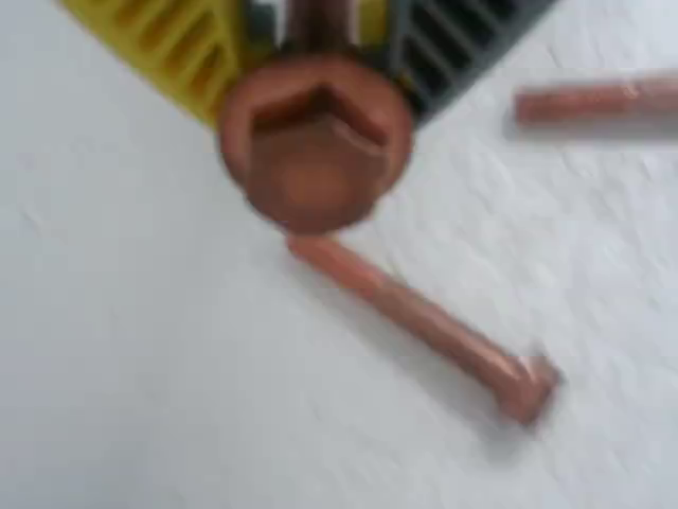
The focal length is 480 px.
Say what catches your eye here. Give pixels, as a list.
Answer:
- loose bolt [424,323]

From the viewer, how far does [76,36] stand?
218 millimetres

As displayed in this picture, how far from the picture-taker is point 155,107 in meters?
0.23
